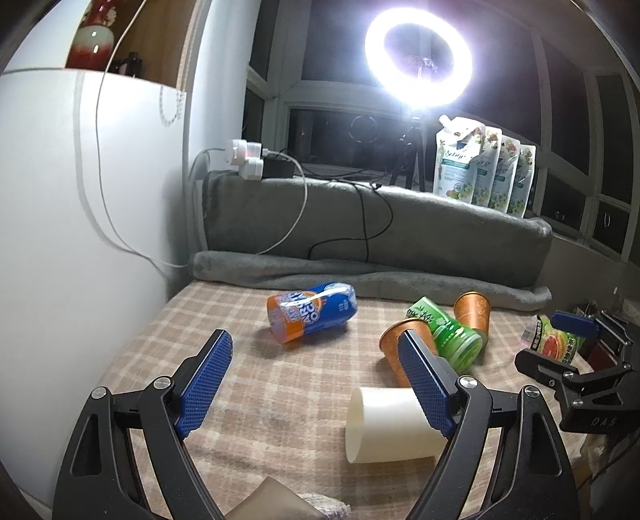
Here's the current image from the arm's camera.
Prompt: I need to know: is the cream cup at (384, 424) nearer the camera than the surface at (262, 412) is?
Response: yep

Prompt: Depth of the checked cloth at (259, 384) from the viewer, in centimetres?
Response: roughly 25.1 centimetres

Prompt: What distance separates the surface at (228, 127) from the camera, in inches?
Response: roughly 22.5 inches

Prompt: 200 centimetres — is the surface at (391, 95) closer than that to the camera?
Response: yep

